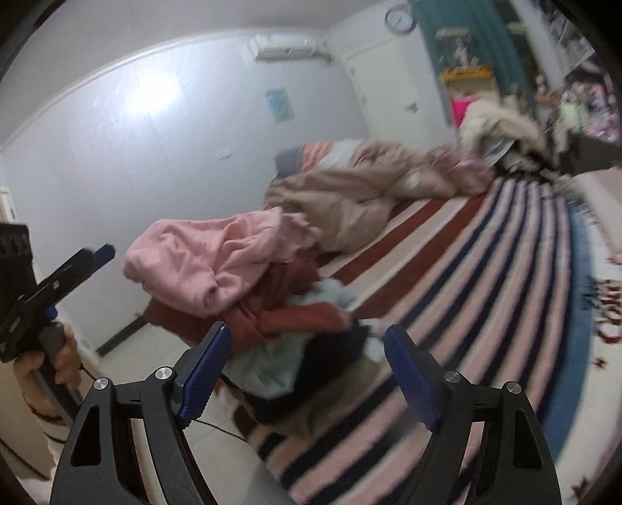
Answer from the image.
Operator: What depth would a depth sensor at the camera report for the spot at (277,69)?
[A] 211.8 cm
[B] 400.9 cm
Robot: A
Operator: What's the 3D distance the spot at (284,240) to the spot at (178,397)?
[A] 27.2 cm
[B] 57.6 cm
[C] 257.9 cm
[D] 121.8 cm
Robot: A
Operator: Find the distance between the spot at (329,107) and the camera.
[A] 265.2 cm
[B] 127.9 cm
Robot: A
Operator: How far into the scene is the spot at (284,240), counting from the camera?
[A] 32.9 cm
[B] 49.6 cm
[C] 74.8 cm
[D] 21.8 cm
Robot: A
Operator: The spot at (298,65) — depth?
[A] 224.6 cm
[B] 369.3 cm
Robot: A
